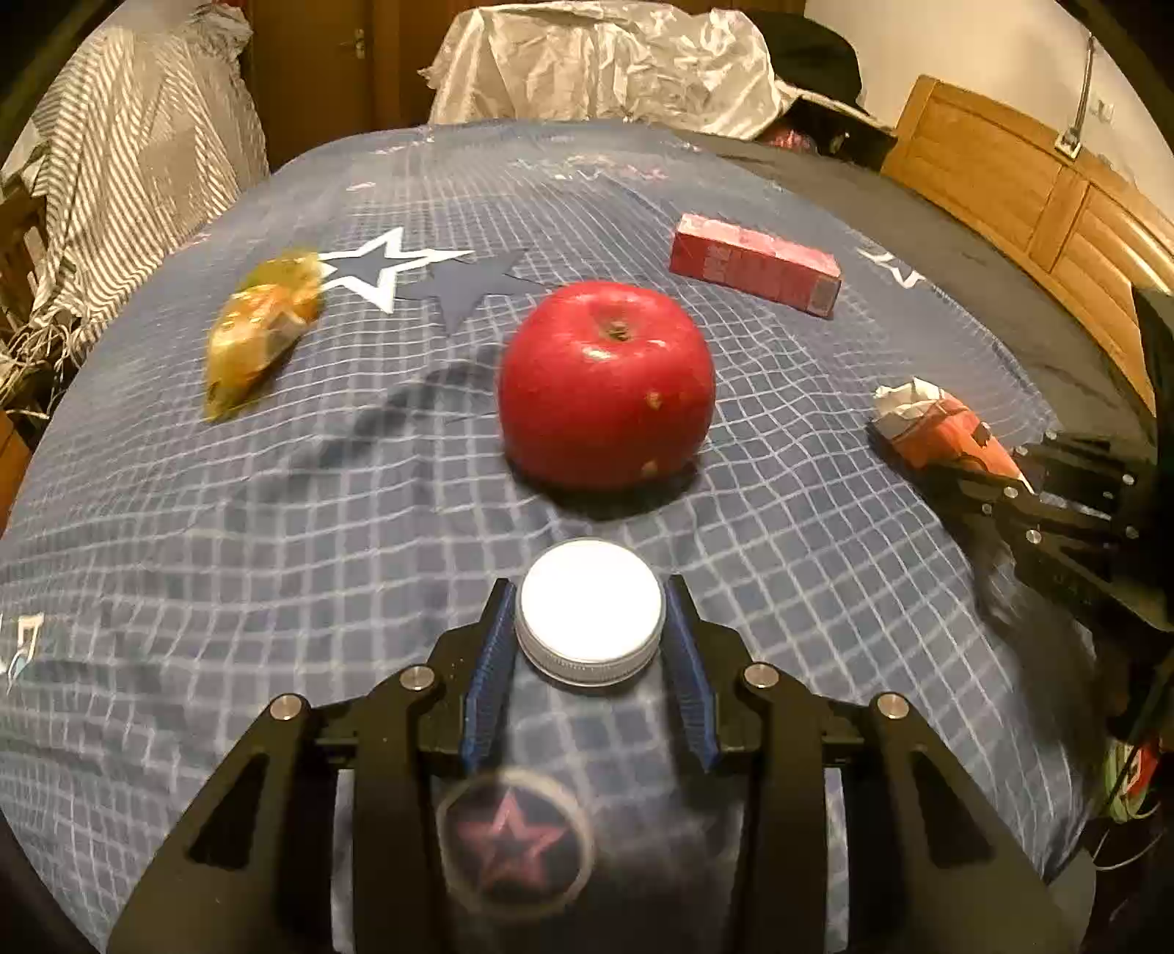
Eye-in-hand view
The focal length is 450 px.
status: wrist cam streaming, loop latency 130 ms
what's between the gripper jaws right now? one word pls Cap
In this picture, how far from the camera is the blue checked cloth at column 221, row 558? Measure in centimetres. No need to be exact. 12 cm
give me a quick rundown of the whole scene A black gripper is over a bed-like surface covered in blue checked fabric with star prints, with a white round lid between its jaws. A red apple, a small red box and a yellow-orange wrapped item are laid out ahead, and a second black gripper at the right is by an orange and white packet. Behind are a wooden door, a shiny silvery cover, a striped cloth and a wooden headboard.
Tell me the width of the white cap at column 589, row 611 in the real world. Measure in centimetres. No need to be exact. 4 cm
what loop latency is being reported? The reported loop latency is 130 ms.
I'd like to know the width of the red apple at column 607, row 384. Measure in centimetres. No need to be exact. 7 cm
